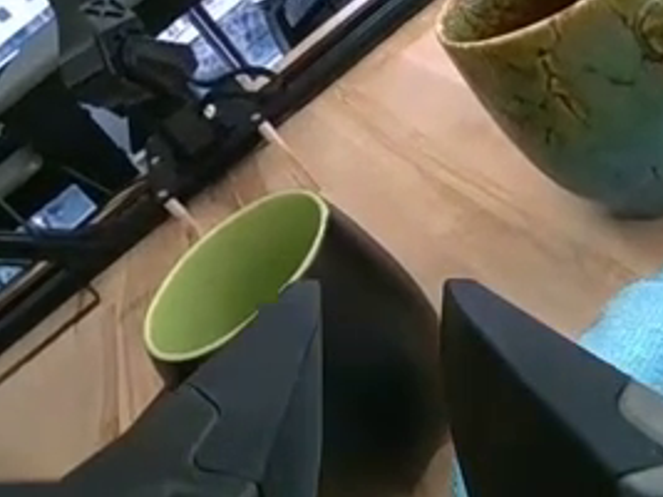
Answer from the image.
1. Could you estimate how far the surface at <631, 18> is from the camera (centimetres)?
27.2 cm
2. depth of the surface at <187, 287>
In centimetres, please.
32.6 cm
3. What's the camera depth reading for the surface at <316, 309> (centimetres)?
9.9 cm
4. The surface at <319, 229> or the surface at <420, 167>: which one is farther away from the camera?
the surface at <420, 167>
5. How far into the scene is the surface at <214, 279>, counting from the camera (centimetres)?
32.8 cm
